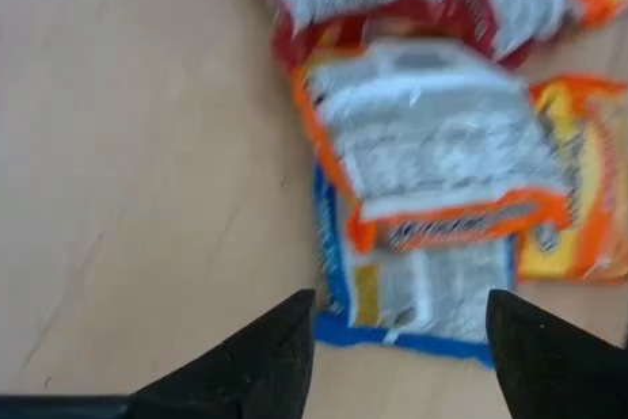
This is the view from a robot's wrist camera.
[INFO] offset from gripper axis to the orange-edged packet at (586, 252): 13.3 cm right, 5.3 cm down
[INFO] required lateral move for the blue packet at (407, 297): right
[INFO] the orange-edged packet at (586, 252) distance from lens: 27.7 cm
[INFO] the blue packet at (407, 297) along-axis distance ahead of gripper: 9.0 cm
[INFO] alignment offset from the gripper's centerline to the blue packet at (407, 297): 1.3 cm right, 4.7 cm down
